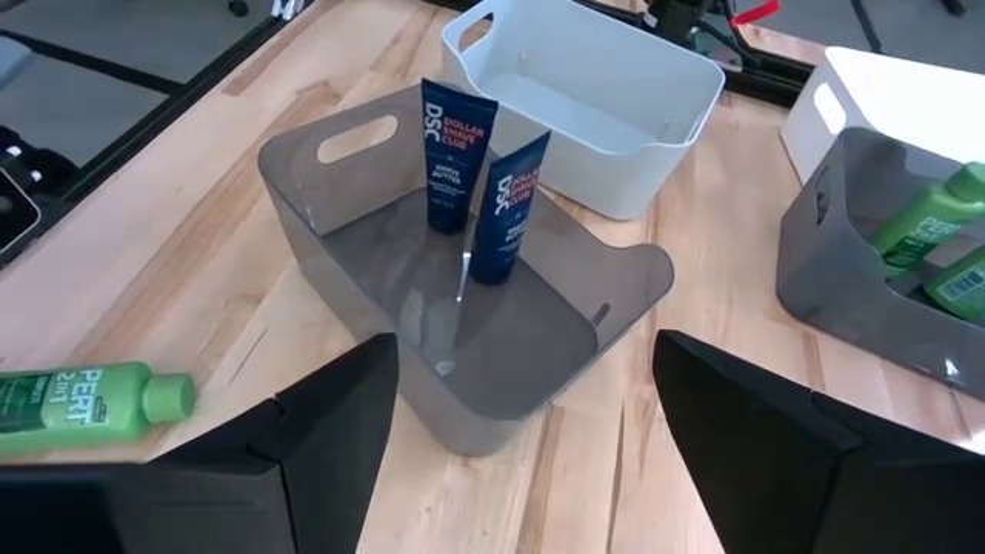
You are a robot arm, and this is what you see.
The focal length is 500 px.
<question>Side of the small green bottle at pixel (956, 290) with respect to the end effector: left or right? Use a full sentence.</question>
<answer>To line up with the small green bottle at pixel (956, 290), the gripper must shift right.</answer>
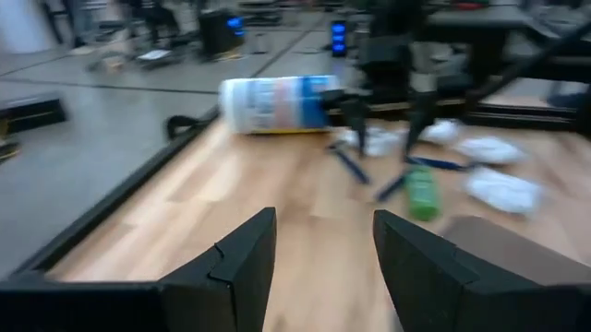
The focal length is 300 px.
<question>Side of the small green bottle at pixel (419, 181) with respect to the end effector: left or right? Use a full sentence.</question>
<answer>To line up with the small green bottle at pixel (419, 181), the gripper must shift right.</answer>
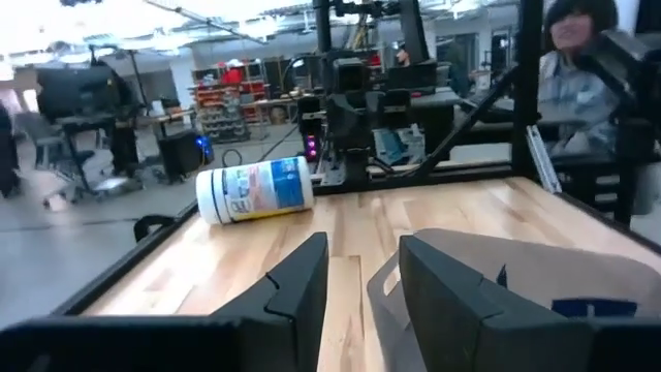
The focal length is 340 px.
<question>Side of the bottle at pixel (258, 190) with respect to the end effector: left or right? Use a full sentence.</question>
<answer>To line up with the bottle at pixel (258, 190), the gripper must shift left.</answer>
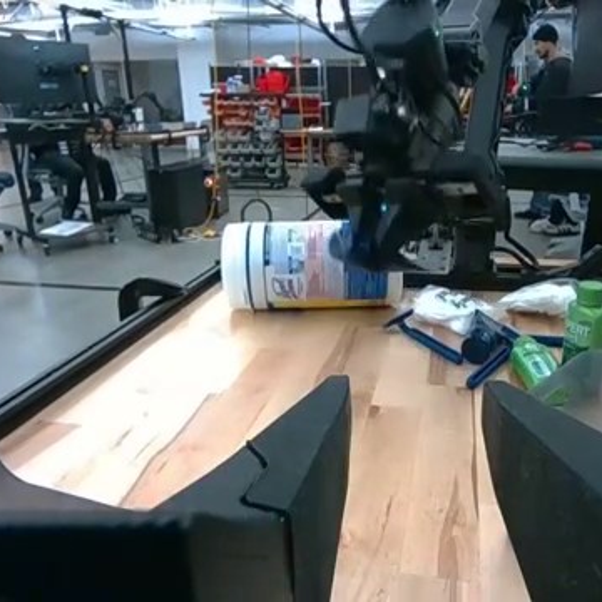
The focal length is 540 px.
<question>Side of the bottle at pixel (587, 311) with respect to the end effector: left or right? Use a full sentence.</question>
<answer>To line up with the bottle at pixel (587, 311), the gripper must shift right.</answer>
